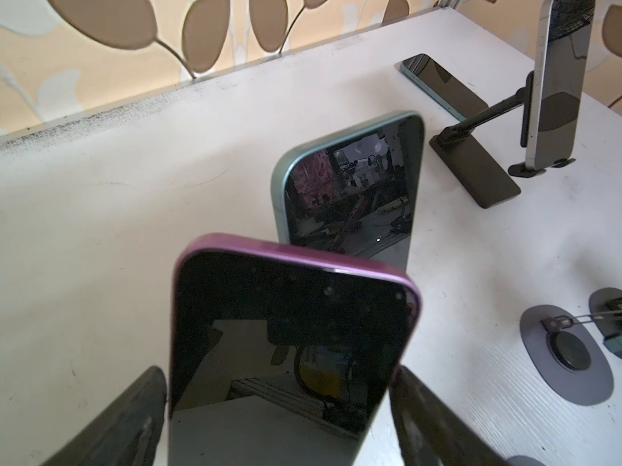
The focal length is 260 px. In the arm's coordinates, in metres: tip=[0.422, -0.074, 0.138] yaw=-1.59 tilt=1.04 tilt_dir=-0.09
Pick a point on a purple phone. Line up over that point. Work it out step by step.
Purple phone: pixel (290, 343)
Going straight down, the gripper lands at: (279, 378)
Gap right in the picture ≈ 0.000 m
Gap up in the picture ≈ 0.007 m
Picture right, in the arm's axes = (cos(yaw), sin(yaw)) = (cos(-1.59), sin(-1.59)) = (-0.019, -1.000)
Picture up, in the arm's axes = (-sin(yaw), cos(yaw)) = (1.000, -0.019)
Move = gap right * picture right + gap up * picture up = 0.000 * (-0.019, -1.000) + 0.007 * (1.000, -0.019) = (0.007, 0.000) m
Goal = tip + move = (0.422, -0.074) + (0.007, 0.000) = (0.429, -0.074) m
Distance to move = sqrt(0.007^2 + 0.000^2) = 0.007 m
Lined up to begin with (within 0.02 m)? 0.007 < 0.02, so yes
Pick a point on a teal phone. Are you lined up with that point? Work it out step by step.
Teal phone: pixel (351, 189)
Going straight down, the gripper lands at: (279, 378)
Gap right in the picture ≈ 0.022 m
Gap up in the picture ≈ 0.055 m
Picture right, in the arm's axes = (cos(yaw), sin(yaw)) = (cos(-1.59), sin(-1.59)) = (-0.019, -1.000)
Picture up, in the arm's axes = (-sin(yaw), cos(yaw)) = (1.000, -0.019)
Move = gap right * picture right + gap up * picture up = 0.022 * (-0.019, -1.000) + 0.055 * (1.000, -0.019) = (0.055, -0.023) m
Goal = tip + move = (0.422, -0.074) + (0.055, -0.023) = (0.477, -0.097) m
Distance to move = sqrt(0.055^2 + (-0.023)^2) = 0.060 m
Lined up (within 0.02 m)? 0.060 >= 0.02, so no
